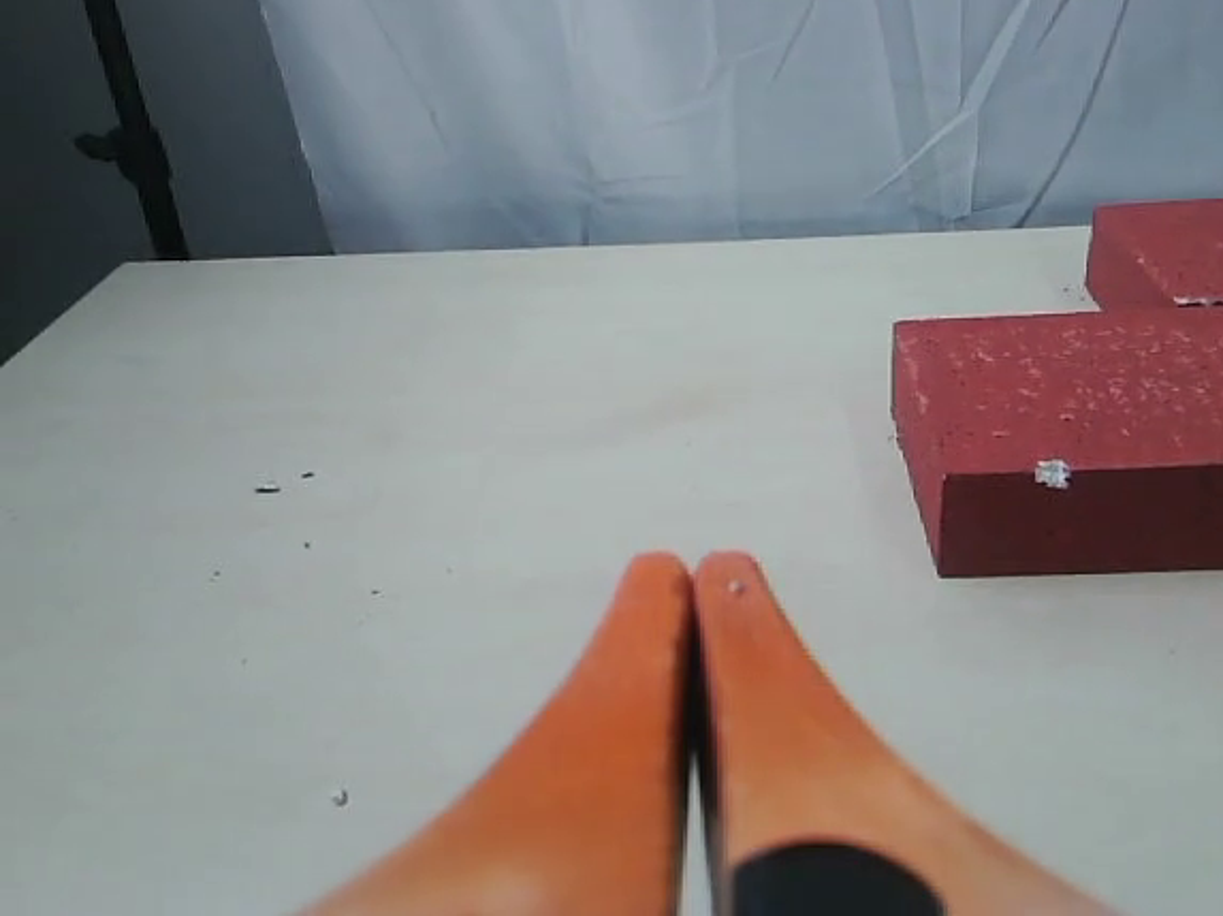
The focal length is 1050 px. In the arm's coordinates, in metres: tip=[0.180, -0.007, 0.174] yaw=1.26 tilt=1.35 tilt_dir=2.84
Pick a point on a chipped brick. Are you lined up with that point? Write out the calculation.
Chipped brick: at (1110, 425)
Where the gripper would land if lowered straight down: below the picture
Gap right in the picture ≈ 0.159 m
Gap up in the picture ≈ 0.240 m
Picture right, in the arm's axes = (cos(yaw), sin(yaw)) = (cos(1.26), sin(1.26)) = (0.306, 0.952)
Picture up, in the arm's axes = (-sin(yaw), cos(yaw)) = (-0.952, 0.306)
Move = gap right · picture right + gap up · picture up = 0.159 · (0.306, 0.952) + 0.240 · (-0.952, 0.306) = (-0.180, 0.225) m
Goal = tip + move = (0.180, -0.007) + (-0.180, 0.225) = (0.000, 0.218) m
Distance to move = √((-0.180)² + 0.225²) = 0.288 m
Lined up (within 0.02 m)? 0.288 ≥ 0.02, so no
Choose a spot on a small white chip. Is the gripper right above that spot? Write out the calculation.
Small white chip: at (1053, 475)
Where the gripper would land if lowered straight down: below the picture
Gap right in the picture ≈ 0.131 m
Gap up in the picture ≈ 0.216 m
Picture right, in the arm's axes = (cos(yaw), sin(yaw)) = (cos(1.26), sin(1.26)) = (0.306, 0.952)
Picture up, in the arm's axes = (-sin(yaw), cos(yaw)) = (-0.952, 0.306)
Move = gap right · picture right + gap up · picture up = 0.131 · (0.306, 0.952) + 0.216 · (-0.952, 0.306) = (-0.166, 0.191) m
Goal = tip + move = (0.180, -0.007) + (-0.166, 0.191) = (0.014, 0.184) m
Distance to move = √((-0.166)² + 0.191²) = 0.253 m
Lined up (within 0.02 m)? 0.253 ≥ 0.02, so no
